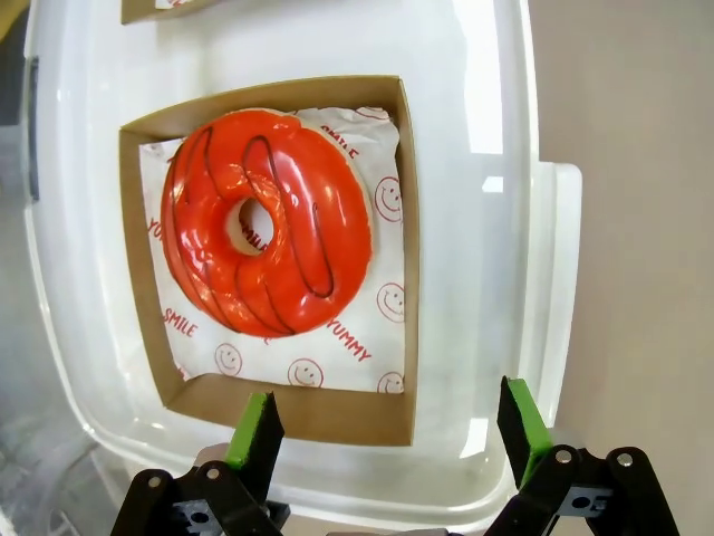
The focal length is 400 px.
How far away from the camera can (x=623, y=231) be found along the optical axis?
0.482 feet

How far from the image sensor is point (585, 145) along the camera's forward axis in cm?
14.3

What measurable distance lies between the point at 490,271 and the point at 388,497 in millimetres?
126

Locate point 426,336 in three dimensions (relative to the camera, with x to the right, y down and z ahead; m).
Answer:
(0.031, 0.028, 0.175)

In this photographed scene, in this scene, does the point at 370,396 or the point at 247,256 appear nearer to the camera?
the point at 247,256

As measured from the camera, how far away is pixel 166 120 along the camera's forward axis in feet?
0.498

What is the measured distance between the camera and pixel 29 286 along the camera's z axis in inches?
8.11

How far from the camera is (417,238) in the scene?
0.478ft

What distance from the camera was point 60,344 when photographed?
223 millimetres

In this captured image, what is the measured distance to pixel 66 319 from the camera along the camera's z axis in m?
0.225

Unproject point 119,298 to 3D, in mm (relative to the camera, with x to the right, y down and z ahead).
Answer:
(-147, 15, 221)

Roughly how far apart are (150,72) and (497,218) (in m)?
0.189

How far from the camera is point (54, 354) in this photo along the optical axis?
225 mm

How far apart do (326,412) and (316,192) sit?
10.3 cm

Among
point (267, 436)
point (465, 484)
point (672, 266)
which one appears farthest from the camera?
point (465, 484)

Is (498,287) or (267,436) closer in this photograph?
(267,436)

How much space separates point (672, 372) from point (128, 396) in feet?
1.087
